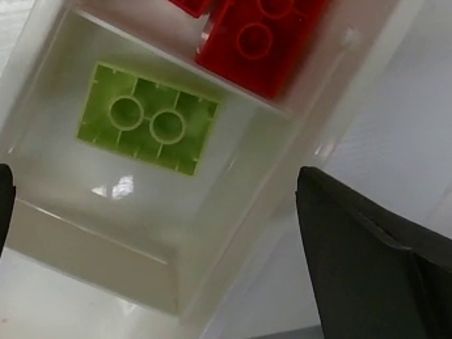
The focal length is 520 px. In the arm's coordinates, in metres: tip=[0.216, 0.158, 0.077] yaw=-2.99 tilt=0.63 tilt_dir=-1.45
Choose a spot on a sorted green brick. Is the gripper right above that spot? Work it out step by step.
Sorted green brick: pixel (150, 118)
Going straight down, the gripper lands at: (155, 135)
Offset right in the picture ≈ -0.002 m
Offset up in the picture ≈ 0.006 m
Picture right, in the arm's axes = (cos(yaw), sin(yaw)) = (cos(-2.99), sin(-2.99)) = (-0.989, -0.151)
Picture up, in the arm's axes = (-sin(yaw), cos(yaw)) = (0.151, -0.989)
Move = offset right × picture right + offset up × picture up = -0.002 × (-0.989, -0.151) + 0.006 × (0.151, -0.989) = (0.003, -0.006) m
Goal = tip + move = (0.216, 0.158) + (0.003, -0.006) = (0.219, 0.152) m
Length of the move = √(0.003² + (-0.006)²) = 0.007 m
Lined up (within 0.02 m)? 0.007 < 0.02, so yes
